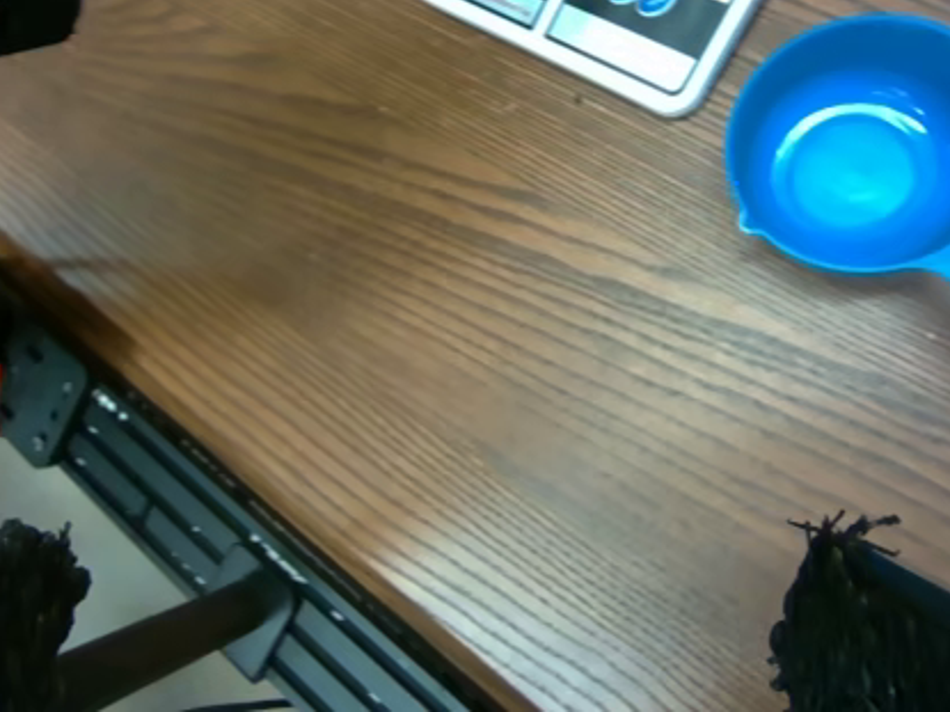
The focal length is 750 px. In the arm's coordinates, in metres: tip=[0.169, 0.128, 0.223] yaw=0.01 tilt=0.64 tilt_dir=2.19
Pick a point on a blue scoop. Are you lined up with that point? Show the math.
Blue scoop: at (875, 136)
Going straight down, the gripper lands at: (661, 426)
Gap right in the image: about 0.081 m
Gap up in the image: about 0.112 m
Image right, in the arm's axes = (cos(yaw), sin(yaw)) = (cos(0.01), sin(0.01)) = (1.000, 0.010)
Image up, in the arm's axes = (-sin(yaw), cos(yaw)) = (-0.010, 1.000)
Move = gap right * image right + gap up * image up = 0.081 * (1.000, 0.010) + 0.112 * (-0.010, 1.000) = (0.080, 0.113) m
New position = tip + move = (0.169, 0.128) + (0.080, 0.113) = (0.249, 0.241) m
Distance to move = sqrt(0.080^2 + 0.113^2) = 0.138 m
Lined up (within 0.02 m)? 0.138 >= 0.02, so no
